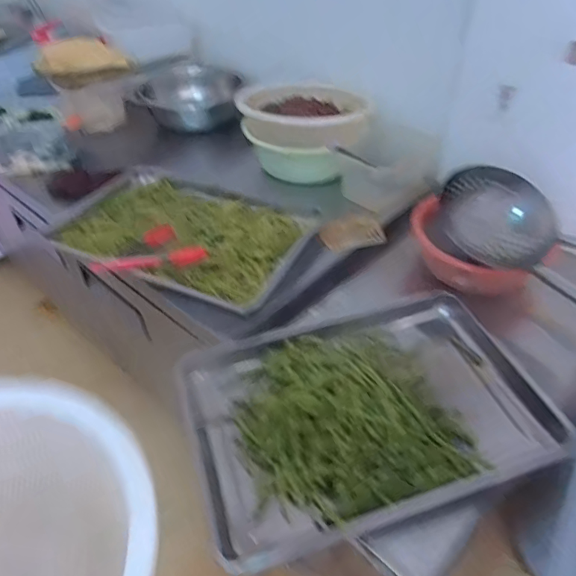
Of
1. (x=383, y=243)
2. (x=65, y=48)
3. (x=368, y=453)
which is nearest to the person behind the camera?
(x=368, y=453)

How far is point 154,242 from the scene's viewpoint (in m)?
1.067

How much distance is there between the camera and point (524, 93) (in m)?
1.049

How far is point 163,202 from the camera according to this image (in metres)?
1.163

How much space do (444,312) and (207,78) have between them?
1.020 m

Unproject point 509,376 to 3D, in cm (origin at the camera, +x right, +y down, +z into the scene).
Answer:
(37.7, 15.0, 82.9)

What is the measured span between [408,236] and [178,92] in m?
0.826

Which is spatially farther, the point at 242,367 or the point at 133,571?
the point at 242,367

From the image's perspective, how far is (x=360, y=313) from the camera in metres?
1.003

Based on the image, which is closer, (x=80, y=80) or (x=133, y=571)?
(x=133, y=571)

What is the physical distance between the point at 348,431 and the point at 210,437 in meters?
0.225

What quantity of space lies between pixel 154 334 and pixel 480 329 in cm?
71.7

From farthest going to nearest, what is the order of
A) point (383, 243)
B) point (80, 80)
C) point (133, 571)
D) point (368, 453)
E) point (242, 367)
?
point (80, 80) → point (383, 243) → point (242, 367) → point (368, 453) → point (133, 571)

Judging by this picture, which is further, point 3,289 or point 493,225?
point 3,289

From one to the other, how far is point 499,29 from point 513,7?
5.1 centimetres

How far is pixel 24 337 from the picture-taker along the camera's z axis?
1871mm

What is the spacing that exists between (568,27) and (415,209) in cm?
42.5

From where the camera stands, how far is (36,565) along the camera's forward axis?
17.89 inches

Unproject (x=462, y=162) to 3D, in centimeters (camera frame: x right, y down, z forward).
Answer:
(44.2, -31.9, 123.8)

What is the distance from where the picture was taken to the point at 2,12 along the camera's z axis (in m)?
1.718

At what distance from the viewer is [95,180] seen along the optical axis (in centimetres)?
124.5

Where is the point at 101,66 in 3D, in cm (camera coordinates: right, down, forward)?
(-47.7, -56.9, 125.2)

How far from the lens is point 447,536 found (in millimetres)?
669
